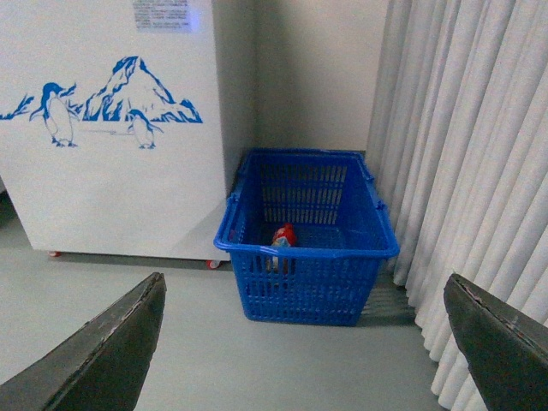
[request] What distance is there between the point at (254, 303) and the basket @ (300, 292)? [mm]
[reply] 110 millimeters.
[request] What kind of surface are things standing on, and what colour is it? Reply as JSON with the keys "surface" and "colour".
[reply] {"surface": "floor", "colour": "grey"}
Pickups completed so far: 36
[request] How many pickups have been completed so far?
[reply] So far, 36 pickups have been completed.
[request] Distance of the basket @ (300, 292) from the lens? [mm]
[reply] 728 millimeters.
[request] For the point at (54, 263) and the point at (419, 258), whose distance to the camera is larger?
[reply] The point at (54, 263).
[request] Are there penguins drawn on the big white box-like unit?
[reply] Yes, there are.
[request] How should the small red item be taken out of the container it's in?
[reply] Reach in from above and lift it straight up.
